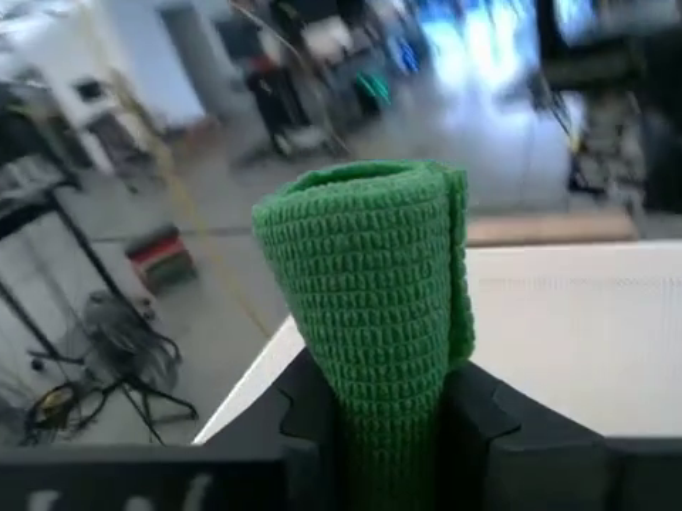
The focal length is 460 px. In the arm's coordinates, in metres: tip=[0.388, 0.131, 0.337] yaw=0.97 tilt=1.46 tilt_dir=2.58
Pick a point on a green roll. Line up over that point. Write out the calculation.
Green roll: at (372, 305)
Spot straight below the gripper: (365, 340)
Error right in the picture: about 0.007 m
Error up in the picture: about -0.029 m, ignoring height (the point only appears above the landing spot because of the viewpoint)
Picture right, in the arm's axes = (cos(yaw), sin(yaw)) = (cos(0.97), sin(0.97)) = (0.565, 0.825)
Picture up, in the arm's axes = (-sin(yaw), cos(yaw)) = (-0.825, 0.565)
Move = error right * picture right + error up * picture up = 0.007 * (0.565, 0.825) + (-0.029) * (-0.825, 0.565) = (0.028, -0.011) m
Goal = tip + move = (0.388, 0.131) + (0.028, -0.011) = (0.416, 0.120) m
Distance to move = sqrt(0.028^2 + (-0.011)^2) = 0.030 m
Lined up before moving (within 0.02 m)? 0.030 >= 0.02, so no
